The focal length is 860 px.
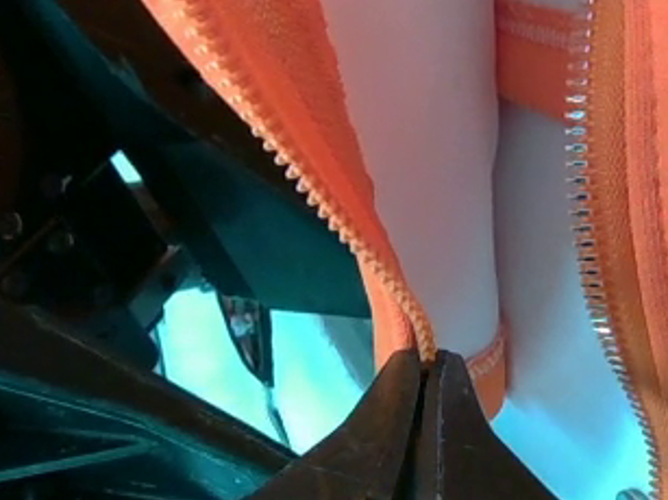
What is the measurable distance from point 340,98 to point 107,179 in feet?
0.373

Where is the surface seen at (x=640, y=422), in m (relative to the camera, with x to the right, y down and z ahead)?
(0.053, 0.030, 0.141)

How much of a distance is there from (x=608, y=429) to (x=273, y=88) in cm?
9.3

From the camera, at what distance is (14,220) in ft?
0.684

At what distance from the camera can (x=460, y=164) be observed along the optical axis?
0.161 metres

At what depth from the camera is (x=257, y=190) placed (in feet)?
0.669

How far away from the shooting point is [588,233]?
125 mm

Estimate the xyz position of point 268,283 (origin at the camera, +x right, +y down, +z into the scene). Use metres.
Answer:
(-0.016, 0.009, 0.224)

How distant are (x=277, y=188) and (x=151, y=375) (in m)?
0.053

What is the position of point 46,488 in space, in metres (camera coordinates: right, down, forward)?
(-0.063, 0.053, 0.199)

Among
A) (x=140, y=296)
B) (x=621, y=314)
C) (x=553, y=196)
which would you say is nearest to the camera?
(x=621, y=314)

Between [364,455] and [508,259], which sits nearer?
[364,455]

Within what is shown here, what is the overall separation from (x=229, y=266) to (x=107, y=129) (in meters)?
0.045

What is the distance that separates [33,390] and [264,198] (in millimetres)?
66

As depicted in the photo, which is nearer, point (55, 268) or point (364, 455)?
point (364, 455)

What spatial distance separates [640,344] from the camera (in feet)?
0.427

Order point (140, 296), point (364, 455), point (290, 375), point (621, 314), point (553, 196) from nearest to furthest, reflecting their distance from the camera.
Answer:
point (364, 455)
point (621, 314)
point (553, 196)
point (140, 296)
point (290, 375)

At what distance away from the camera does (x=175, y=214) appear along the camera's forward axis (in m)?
0.227

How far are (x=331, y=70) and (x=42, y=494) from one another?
12.3 centimetres

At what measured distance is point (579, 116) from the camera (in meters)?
0.122

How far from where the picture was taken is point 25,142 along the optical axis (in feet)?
0.694

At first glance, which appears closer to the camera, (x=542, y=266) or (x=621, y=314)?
(x=621, y=314)

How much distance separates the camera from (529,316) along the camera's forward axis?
0.589 feet
